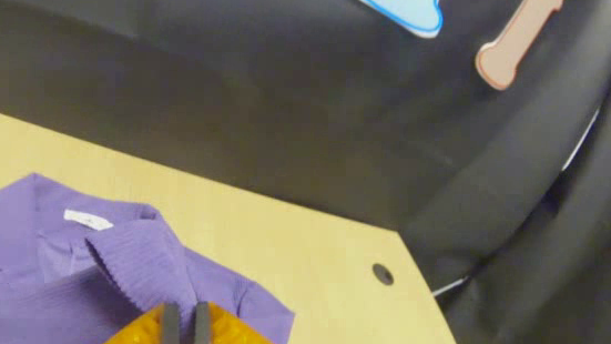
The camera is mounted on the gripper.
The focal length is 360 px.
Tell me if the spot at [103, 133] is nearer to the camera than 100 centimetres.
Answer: Yes
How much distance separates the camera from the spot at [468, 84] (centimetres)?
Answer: Depth: 56.4 centimetres.
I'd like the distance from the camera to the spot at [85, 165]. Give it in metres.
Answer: It's roughly 0.407 metres from the lens.
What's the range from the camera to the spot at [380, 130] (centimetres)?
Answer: I'd say 57.4 centimetres.
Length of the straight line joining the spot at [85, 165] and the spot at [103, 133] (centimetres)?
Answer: It comes to 6.8 centimetres.
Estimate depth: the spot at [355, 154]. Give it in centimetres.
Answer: It's about 59.5 centimetres away.
